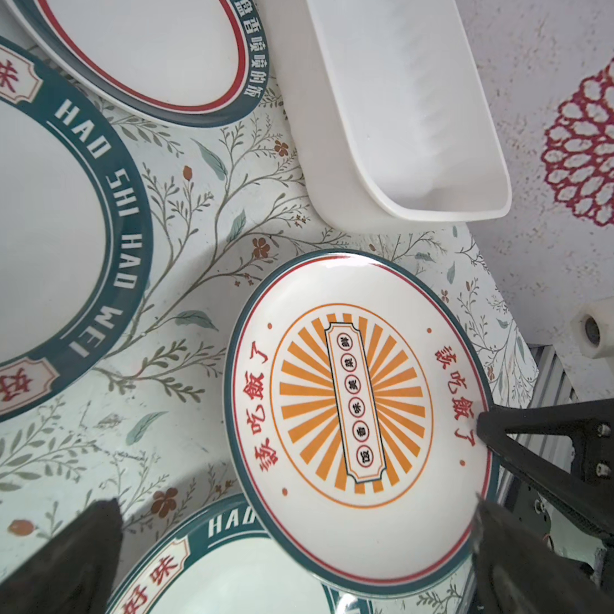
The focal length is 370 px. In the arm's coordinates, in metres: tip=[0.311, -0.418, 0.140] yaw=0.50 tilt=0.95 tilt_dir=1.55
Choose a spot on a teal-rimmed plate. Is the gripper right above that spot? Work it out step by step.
Teal-rimmed plate: pixel (231, 590)
Going straight down, the gripper lands at: (155, 476)
Offset right in the image ~ 0.049 m
Offset up in the image ~ -0.059 m
Image right, in the arm's axes = (cos(yaw), sin(yaw)) = (cos(0.50), sin(0.50)) = (0.878, 0.479)
Image up, in the arm's axes = (-sin(yaw), cos(yaw)) = (-0.479, 0.878)
Move = offset right * image right + offset up * image up = 0.049 * (0.878, 0.479) + (-0.059) * (-0.479, 0.878) = (0.071, -0.028) m
Goal = tip + move = (0.311, -0.418) + (0.071, -0.028) = (0.382, -0.446) m
Distance to move = sqrt(0.071**2 + (-0.028)**2) = 0.076 m
Lined up (within 0.02 m)? 0.076 >= 0.02, so no
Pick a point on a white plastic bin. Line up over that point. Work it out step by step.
White plastic bin: pixel (398, 123)
Going straight down, the gripper lands at: (155, 476)
Offset right in the image ~ 0.213 m
Offset up in the image ~ 0.323 m
Image right, in the arm's axes = (cos(yaw), sin(yaw)) = (cos(0.50), sin(0.50)) = (0.878, 0.479)
Image up, in the arm's axes = (-sin(yaw), cos(yaw)) = (-0.479, 0.878)
Move = offset right * image right + offset up * image up = 0.213 * (0.878, 0.479) + 0.323 * (-0.479, 0.878) = (0.032, 0.386) m
Goal = tip + move = (0.311, -0.418) + (0.032, 0.386) = (0.343, -0.032) m
Distance to move = sqrt(0.032**2 + 0.386**2) = 0.387 m
Lined up to begin with (within 0.02 m)? 0.387 >= 0.02, so no
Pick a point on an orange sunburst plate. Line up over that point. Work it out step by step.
Orange sunburst plate: pixel (355, 404)
Going straight down, the gripper lands at: (155, 476)
Offset right in the image ~ 0.102 m
Offset up in the image ~ 0.037 m
Image right, in the arm's axes = (cos(yaw), sin(yaw)) = (cos(0.50), sin(0.50)) = (0.878, 0.479)
Image up, in the arm's axes = (-sin(yaw), cos(yaw)) = (-0.479, 0.878)
Move = offset right * image right + offset up * image up = 0.102 * (0.878, 0.479) + 0.037 * (-0.479, 0.878) = (0.072, 0.081) m
Goal = tip + move = (0.311, -0.418) + (0.072, 0.081) = (0.383, -0.337) m
Distance to move = sqrt(0.072**2 + 0.081**2) = 0.108 m
Lined up to begin with (within 0.02 m)? 0.108 >= 0.02, so no
